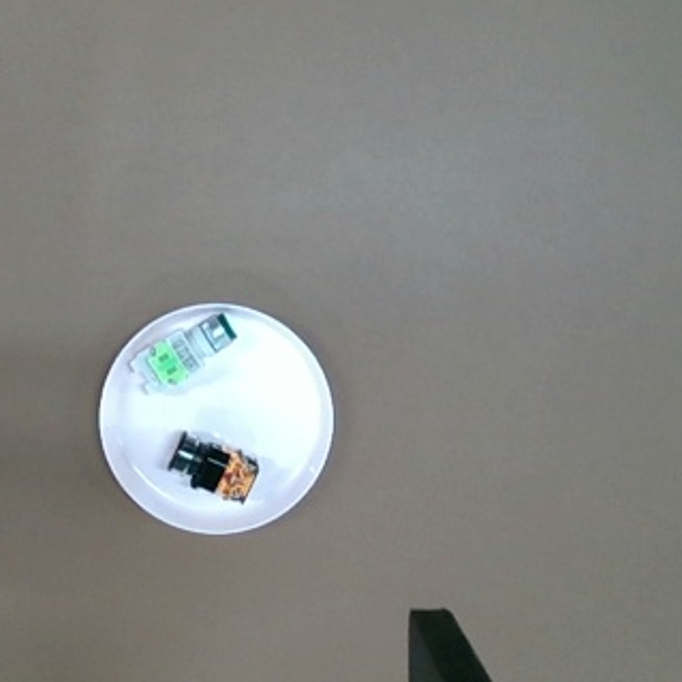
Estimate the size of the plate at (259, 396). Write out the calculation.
Physical size ≈ 18.5 cm
Opposite edges: (99, 419), (332, 419)
Apparent size = 332 - 99 = 233 px
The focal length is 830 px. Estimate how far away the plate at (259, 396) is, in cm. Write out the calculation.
Depth = focal length · physical size / apparent size = 830 · 18.5 / 233 = 65.9 cm
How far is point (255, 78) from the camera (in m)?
0.647
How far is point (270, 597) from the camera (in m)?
0.685
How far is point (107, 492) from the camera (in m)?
0.681
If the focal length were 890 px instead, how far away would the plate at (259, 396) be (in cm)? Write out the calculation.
Depth = focal length · physical size / apparent size = 890 · 18.5 / 233 = 70.7 cm
